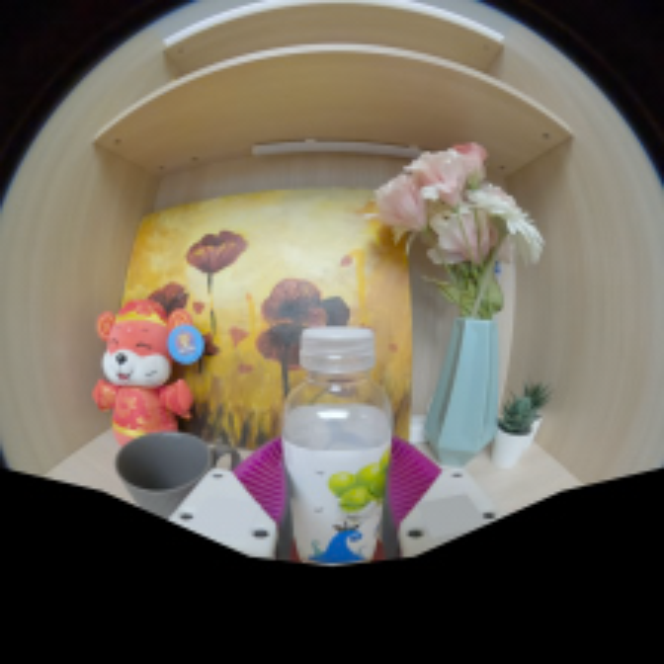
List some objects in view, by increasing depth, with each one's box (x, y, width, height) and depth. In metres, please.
gray mug: [116, 433, 124, 86]; 0.174 m
red plush toy: [92, 299, 101, 146]; 0.248 m
pink flower bouquet: [371, 142, 171, 178]; 0.249 m
small potted succulent: [492, 394, 45, 74]; 0.269 m
light blue vase: [427, 317, 71, 151]; 0.279 m
small potted succulent: [522, 382, 29, 60]; 0.289 m
yellow flower painting: [124, 190, 288, 258]; 0.353 m

